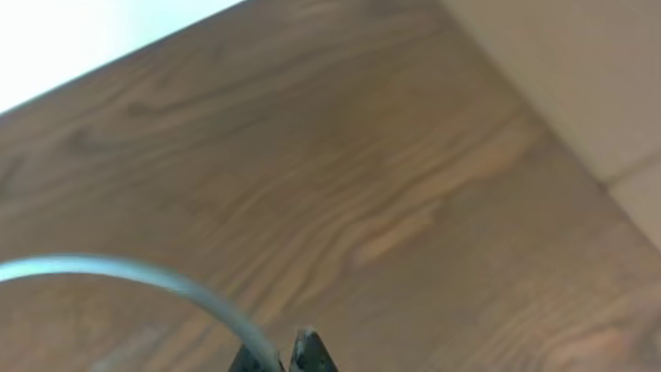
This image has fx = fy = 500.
the point at 301,366 camera depth = 3.1 inches
dist the point at 596,84 to the point at 408,341 = 12.0 inches
sensor-to-point at 408,341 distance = 19.0 inches
the point at 393,357 depth (from camera) = 18.7 inches
the point at 596,84 camera range = 20.2 inches
estimated 3D distance, the point at 187,124 to the point at 393,357 = 12.8 inches
